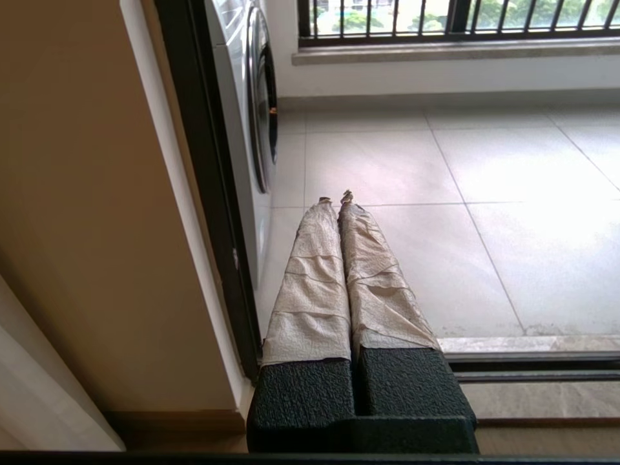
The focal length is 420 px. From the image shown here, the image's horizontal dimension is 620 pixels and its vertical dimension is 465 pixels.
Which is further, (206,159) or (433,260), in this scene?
(433,260)

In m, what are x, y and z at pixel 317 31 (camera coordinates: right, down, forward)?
(0.038, -1.036, 2.168)

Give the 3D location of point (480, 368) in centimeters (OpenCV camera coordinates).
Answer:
(40.8, 32.6, 100.1)

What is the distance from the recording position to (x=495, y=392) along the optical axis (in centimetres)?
97.0

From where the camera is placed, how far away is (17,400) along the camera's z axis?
1.437 ft

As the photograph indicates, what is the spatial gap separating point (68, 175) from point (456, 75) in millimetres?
2130

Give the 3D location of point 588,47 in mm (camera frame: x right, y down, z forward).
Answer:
(1378, -918, 2095)

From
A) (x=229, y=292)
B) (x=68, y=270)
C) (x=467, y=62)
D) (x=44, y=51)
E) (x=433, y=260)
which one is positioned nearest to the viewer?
(x=44, y=51)

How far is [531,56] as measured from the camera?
2109 millimetres

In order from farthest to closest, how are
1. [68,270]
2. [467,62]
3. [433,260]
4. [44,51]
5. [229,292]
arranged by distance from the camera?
[467,62], [433,260], [229,292], [68,270], [44,51]

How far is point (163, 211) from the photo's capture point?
0.483 m

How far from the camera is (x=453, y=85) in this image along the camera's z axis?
2.185m

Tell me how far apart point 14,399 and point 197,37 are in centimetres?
43.9

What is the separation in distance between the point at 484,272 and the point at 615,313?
36.2 centimetres

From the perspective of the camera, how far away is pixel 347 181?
1706 mm

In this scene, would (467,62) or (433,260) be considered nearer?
(433,260)

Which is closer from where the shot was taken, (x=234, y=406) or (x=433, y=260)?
(x=234, y=406)

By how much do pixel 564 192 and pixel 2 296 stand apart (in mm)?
1756

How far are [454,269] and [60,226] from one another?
1144 millimetres

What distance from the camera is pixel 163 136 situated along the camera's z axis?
1.467 ft

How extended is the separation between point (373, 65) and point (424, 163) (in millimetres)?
655

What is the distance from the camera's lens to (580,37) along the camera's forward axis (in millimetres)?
2140

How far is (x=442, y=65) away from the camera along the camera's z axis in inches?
83.56
